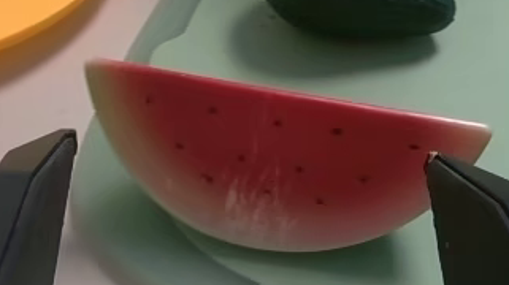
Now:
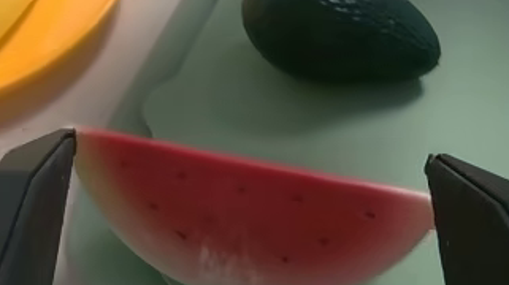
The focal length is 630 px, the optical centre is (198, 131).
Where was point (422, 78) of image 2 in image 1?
[437, 35]
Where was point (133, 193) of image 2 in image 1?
[159, 132]
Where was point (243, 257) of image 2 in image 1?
[275, 200]
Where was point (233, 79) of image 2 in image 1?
[242, 38]
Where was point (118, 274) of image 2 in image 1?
[131, 229]
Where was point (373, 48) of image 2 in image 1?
[390, 1]
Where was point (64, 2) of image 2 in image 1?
out of view
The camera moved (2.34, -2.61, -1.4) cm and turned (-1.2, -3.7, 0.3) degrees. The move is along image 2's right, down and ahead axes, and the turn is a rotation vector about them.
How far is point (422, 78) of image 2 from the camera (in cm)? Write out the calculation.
Match in image 1: (437, 35)
Lens distortion: small
Corrected for the turn = (437, 35) rotated by (1.2, 3.7, -0.3) degrees = (485, 17)
Disparity in x = 485 − 422 = 63 px
Pixels from centre = 485 − 198 = 287 px
Depth = (focal length × move right − pixels from centre × move ahead) ÷ disparity = (630 × 2.34 − 287 × (-1.4)) ÷ 63 = (1474.2 − (-401.8)) ÷ 63 = 1876 ÷ 63 = 29.8 cm
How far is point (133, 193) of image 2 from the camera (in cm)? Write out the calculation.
Match in image 1: (159, 132)
Lens distortion: small
Corrected for the turn = (159, 132) rotated by (1.2, 3.7, -0.3) degrees = (200, 119)
Disparity in y = 119 − 193 = -74 px
Pixels from centre = 119 − 131 = -12 px
Depth = (focal length × move down − pixels from centre × move ahead) ÷ disparity = (630 × (-2.61) − (-12) × (-1.4)) ÷ (-74) = (-1644.3 − 16.8) ÷ (-74) = -1661.1 ÷ (-74) = 22.4 cm
